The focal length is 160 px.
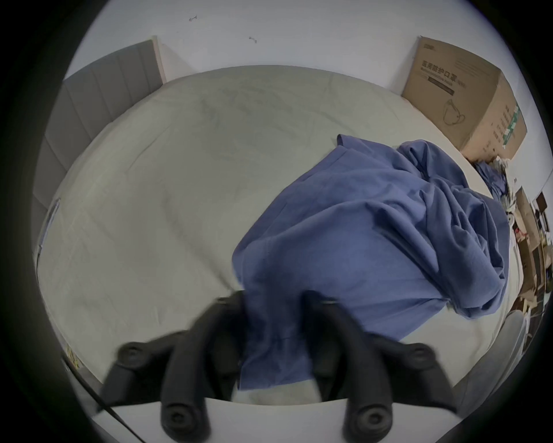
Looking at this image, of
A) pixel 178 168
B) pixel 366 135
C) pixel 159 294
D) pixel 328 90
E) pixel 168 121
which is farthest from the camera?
pixel 328 90

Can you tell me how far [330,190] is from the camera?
0.574 ft

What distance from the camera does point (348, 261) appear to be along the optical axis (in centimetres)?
14.4

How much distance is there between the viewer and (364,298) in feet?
0.43

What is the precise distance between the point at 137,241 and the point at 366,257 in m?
0.23

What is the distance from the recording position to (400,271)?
0.14m

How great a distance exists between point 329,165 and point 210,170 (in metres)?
0.14

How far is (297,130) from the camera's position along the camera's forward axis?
0.705 ft

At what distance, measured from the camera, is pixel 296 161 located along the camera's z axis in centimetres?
17.9

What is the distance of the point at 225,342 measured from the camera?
0.261 feet

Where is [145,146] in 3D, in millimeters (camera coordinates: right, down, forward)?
(-231, -134, 206)

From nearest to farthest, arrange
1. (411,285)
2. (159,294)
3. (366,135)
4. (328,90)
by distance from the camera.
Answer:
(159,294)
(411,285)
(366,135)
(328,90)

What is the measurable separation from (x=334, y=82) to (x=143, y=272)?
71.5 centimetres

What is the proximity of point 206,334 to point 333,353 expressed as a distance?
0.07 meters

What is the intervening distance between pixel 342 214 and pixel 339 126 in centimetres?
17.5

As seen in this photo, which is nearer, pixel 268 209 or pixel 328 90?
pixel 268 209

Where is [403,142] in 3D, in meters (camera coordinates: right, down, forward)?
(0.245, -0.154, 0.230)

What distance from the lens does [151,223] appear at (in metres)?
0.14

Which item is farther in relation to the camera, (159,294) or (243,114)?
(243,114)

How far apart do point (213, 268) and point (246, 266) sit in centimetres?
2.7

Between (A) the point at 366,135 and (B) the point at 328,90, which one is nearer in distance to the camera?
(A) the point at 366,135

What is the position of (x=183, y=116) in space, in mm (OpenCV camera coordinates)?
(-191, -216, 253)

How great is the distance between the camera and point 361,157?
206 millimetres
